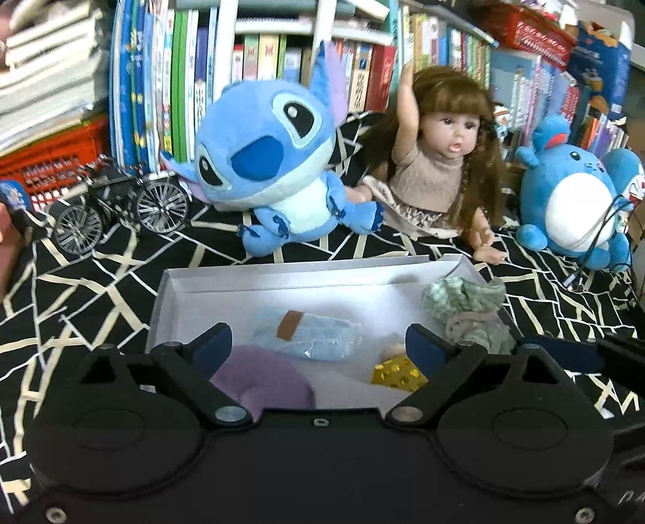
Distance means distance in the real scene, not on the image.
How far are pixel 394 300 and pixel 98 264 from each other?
1.066 feet

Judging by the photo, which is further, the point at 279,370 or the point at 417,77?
the point at 417,77

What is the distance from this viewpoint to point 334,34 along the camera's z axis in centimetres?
29.9

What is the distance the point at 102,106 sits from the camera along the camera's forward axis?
0.25 metres

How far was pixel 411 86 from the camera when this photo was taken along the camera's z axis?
0.962ft

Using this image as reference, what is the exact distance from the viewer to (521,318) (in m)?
0.29

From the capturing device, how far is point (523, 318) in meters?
0.29

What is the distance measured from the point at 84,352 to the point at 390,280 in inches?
11.84

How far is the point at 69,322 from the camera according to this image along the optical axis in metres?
0.21

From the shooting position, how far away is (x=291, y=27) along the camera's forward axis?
0.937 ft

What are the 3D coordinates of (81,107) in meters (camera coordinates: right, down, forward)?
(-0.257, -0.158, 0.216)

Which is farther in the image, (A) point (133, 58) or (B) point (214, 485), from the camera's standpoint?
(A) point (133, 58)

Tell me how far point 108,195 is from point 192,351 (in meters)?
0.30

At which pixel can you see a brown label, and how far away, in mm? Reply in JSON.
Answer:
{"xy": [290, 326], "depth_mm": 241}

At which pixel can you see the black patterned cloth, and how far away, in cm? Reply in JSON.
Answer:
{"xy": [101, 290], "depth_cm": 24.7}

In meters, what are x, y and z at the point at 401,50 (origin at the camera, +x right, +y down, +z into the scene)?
(0.119, -0.302, 0.359)

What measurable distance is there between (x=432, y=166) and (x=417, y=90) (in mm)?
96

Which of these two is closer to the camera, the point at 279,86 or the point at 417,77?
the point at 279,86

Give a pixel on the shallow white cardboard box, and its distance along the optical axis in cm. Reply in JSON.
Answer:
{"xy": [282, 277], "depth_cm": 26.7}

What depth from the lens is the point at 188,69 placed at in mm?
286
